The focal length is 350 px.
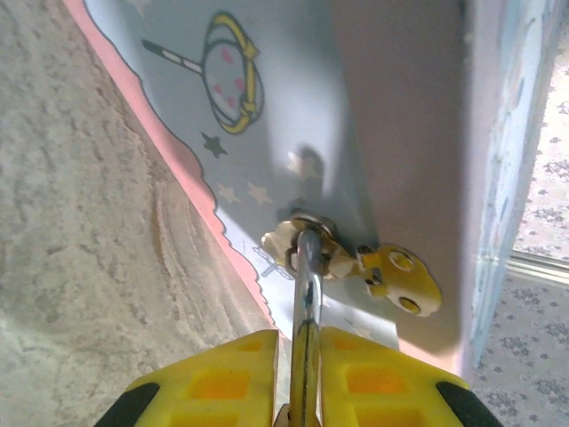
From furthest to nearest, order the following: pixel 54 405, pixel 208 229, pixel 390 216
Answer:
pixel 208 229, pixel 54 405, pixel 390 216

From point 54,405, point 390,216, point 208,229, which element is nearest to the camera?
point 390,216

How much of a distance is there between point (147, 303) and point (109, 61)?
6.2 centimetres

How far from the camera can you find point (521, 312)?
2.334ft

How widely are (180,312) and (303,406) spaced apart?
5.1 centimetres

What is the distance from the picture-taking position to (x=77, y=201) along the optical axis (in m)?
0.077

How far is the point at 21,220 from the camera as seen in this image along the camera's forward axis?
0.069 meters

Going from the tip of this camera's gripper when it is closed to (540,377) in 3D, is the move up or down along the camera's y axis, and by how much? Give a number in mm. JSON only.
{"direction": "down", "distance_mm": 262}

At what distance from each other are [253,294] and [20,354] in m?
0.073

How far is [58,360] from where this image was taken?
0.080 m

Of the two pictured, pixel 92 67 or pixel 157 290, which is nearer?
pixel 92 67

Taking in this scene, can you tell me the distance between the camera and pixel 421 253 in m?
0.063

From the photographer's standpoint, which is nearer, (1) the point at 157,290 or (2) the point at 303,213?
(2) the point at 303,213

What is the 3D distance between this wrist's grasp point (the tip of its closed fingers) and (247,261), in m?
0.033

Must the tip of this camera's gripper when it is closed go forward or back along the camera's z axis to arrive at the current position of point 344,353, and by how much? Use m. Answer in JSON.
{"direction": "back", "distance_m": 0.020}

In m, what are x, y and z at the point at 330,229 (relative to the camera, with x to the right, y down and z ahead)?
(0.009, 0.003, 0.074)

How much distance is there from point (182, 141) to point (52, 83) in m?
0.027

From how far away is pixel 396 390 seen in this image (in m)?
0.065

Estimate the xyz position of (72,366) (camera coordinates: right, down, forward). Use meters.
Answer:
(-0.052, 0.037, 0.083)

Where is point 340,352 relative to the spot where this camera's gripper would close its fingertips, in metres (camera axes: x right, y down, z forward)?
(0.009, -0.006, -0.020)

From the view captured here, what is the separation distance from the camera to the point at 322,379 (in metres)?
0.065

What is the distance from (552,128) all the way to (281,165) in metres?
0.644

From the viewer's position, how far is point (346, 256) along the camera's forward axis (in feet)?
0.251

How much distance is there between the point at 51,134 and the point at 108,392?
0.221 feet

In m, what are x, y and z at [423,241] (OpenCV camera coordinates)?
(0.024, 0.005, 0.061)

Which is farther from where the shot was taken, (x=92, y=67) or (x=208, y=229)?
(x=208, y=229)

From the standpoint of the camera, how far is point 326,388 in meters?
0.061
